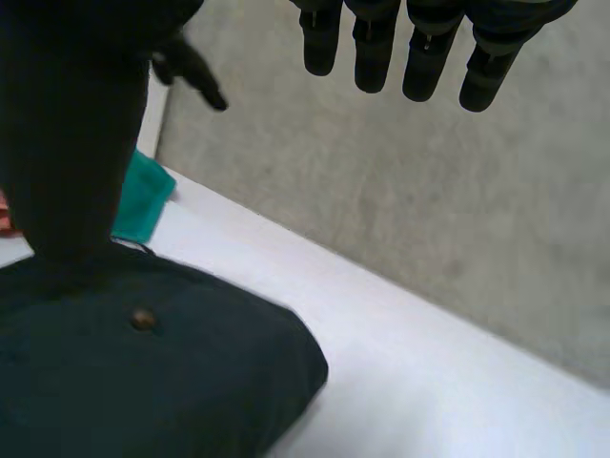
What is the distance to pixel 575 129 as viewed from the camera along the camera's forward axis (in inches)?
20.36

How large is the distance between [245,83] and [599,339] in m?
0.78

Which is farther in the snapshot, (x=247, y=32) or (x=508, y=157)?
(x=247, y=32)

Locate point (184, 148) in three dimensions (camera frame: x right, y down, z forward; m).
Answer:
(-0.294, -0.194, 0.940)

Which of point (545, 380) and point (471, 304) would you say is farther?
point (471, 304)

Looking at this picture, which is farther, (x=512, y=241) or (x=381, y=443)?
(x=512, y=241)

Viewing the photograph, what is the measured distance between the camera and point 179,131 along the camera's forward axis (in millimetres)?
947

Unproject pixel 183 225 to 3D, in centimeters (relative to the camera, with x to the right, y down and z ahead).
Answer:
(-19.1, 0.0, 60.8)

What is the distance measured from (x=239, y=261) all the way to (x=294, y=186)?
277 mm

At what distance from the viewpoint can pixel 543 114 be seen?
536 mm

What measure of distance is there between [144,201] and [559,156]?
652 millimetres

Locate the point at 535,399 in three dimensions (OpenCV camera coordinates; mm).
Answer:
(273, 202, 434)

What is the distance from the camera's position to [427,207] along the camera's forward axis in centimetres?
63.3

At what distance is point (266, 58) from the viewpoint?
0.79 m

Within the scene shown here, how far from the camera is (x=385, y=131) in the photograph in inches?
26.07

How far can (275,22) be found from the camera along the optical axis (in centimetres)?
76.8

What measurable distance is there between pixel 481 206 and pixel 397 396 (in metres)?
0.36

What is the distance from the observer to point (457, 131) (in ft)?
1.96

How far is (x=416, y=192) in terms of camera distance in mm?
641

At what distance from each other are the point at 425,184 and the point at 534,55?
0.24 metres

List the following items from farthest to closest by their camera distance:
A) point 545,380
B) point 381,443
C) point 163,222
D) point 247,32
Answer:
point 247,32 → point 163,222 → point 545,380 → point 381,443

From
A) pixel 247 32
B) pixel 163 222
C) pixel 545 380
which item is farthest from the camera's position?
pixel 247 32

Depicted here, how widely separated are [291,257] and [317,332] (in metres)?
0.23
